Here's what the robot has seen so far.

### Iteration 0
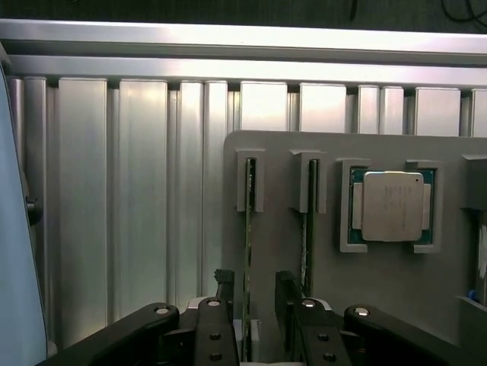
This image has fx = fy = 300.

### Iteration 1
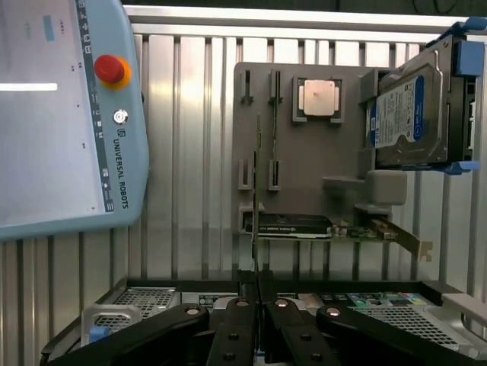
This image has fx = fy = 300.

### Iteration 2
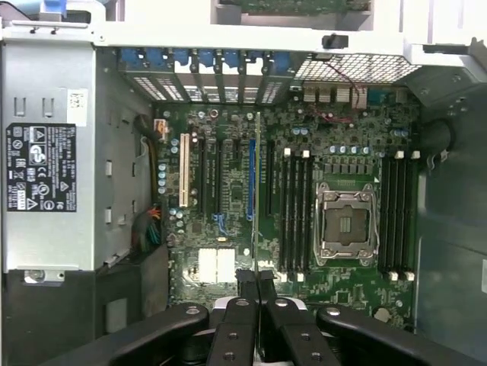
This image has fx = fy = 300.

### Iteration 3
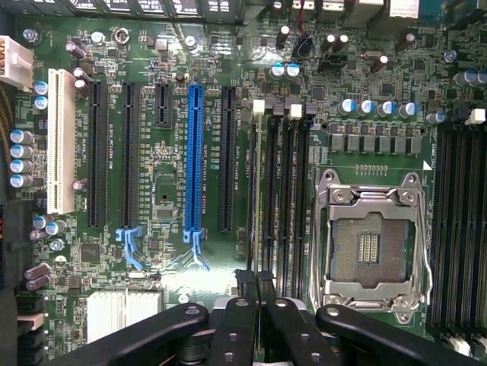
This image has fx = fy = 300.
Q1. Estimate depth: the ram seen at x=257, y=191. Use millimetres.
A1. 193

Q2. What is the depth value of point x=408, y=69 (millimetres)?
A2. 198

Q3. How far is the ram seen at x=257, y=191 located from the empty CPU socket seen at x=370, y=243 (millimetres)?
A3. 83

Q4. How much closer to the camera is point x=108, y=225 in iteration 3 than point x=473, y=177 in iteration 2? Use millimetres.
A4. 87

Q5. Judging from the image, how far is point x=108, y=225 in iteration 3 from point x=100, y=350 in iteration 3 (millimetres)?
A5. 129

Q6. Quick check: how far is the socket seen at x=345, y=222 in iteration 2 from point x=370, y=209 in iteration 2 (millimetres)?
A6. 33

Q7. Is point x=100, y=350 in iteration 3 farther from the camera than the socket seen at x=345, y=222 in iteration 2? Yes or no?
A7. no

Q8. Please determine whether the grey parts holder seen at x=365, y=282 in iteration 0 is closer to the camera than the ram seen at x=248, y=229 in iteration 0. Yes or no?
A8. no

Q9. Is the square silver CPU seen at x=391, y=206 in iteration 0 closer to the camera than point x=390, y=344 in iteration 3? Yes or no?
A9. no

